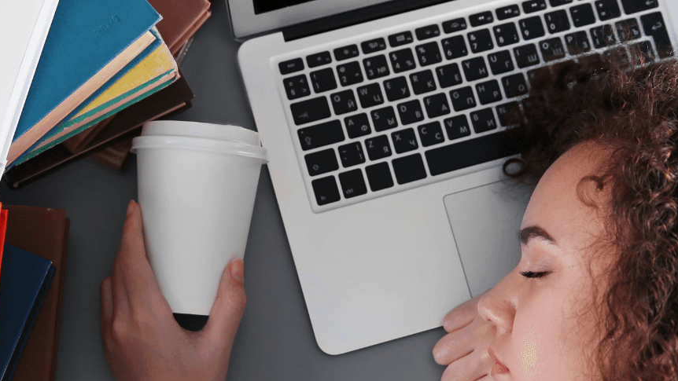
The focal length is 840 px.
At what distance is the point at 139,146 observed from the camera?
69 cm

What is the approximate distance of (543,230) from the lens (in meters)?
0.65

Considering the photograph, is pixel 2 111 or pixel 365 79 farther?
pixel 365 79

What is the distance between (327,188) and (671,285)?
305 millimetres

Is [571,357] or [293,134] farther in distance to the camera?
[293,134]

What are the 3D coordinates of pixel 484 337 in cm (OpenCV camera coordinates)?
(12, 12, 70)

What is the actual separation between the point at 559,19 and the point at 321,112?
241 millimetres

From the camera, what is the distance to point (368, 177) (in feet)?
2.45

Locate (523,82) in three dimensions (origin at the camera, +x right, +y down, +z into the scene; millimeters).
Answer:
(170, -99, 766)

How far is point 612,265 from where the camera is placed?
2.03 feet

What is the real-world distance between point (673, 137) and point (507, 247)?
18 centimetres

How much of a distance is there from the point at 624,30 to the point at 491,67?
0.13 meters

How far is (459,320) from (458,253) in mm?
60

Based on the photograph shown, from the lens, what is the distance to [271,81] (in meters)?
0.77

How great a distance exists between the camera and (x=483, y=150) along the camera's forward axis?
29.6 inches

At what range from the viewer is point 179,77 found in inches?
29.0

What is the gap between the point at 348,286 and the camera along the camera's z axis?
73 cm

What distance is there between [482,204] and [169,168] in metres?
0.27

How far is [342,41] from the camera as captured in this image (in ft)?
2.53

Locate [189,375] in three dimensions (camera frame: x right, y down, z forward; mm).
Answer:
(-121, 153, 703)
